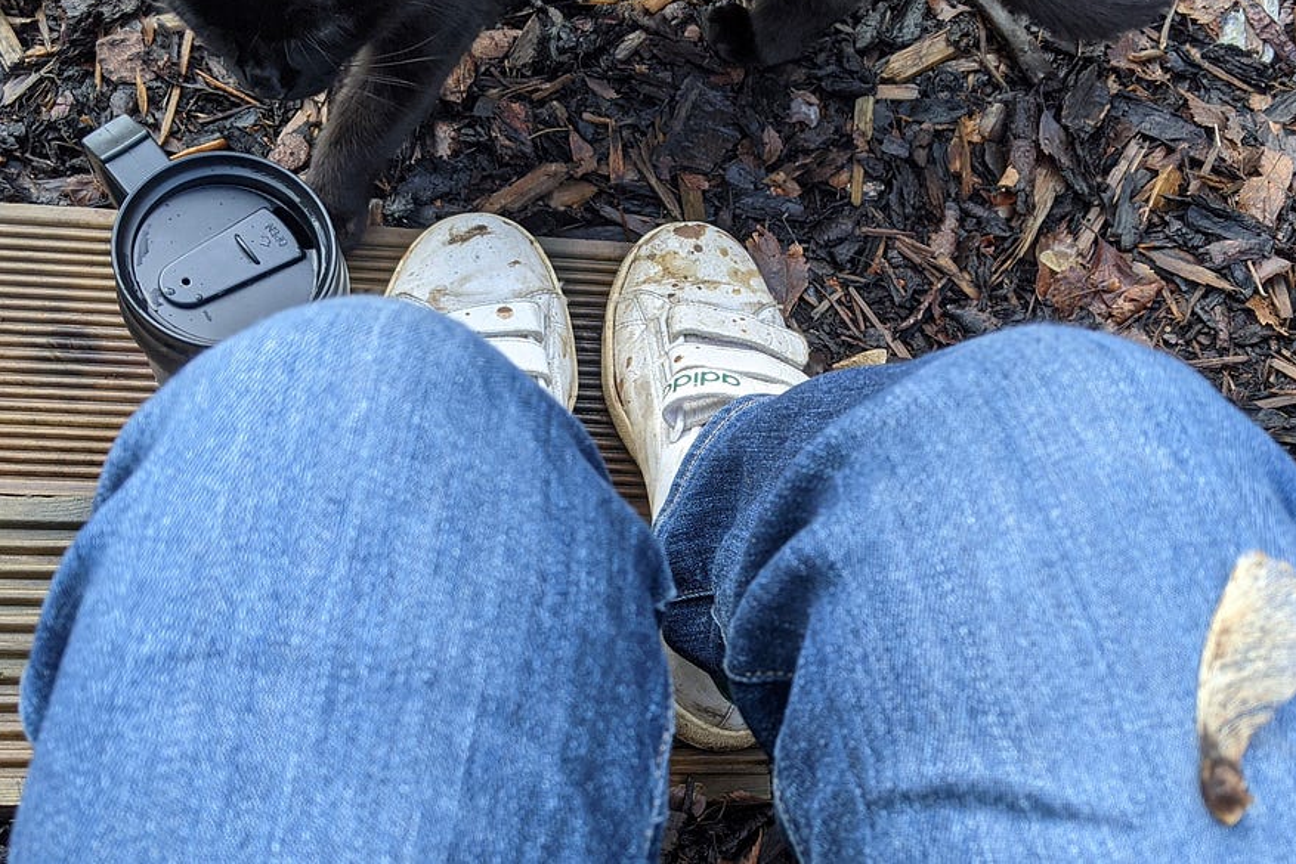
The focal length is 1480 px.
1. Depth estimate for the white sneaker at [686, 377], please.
67.7 cm
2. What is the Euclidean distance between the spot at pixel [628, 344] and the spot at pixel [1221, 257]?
31.7 cm
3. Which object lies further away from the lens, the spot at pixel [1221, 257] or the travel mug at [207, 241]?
The spot at pixel [1221, 257]
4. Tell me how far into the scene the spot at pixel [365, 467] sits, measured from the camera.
42.6 cm
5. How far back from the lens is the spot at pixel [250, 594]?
41.0 cm
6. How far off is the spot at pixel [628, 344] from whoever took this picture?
70.4 cm
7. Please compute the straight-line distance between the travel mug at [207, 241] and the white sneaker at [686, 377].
21.5 cm
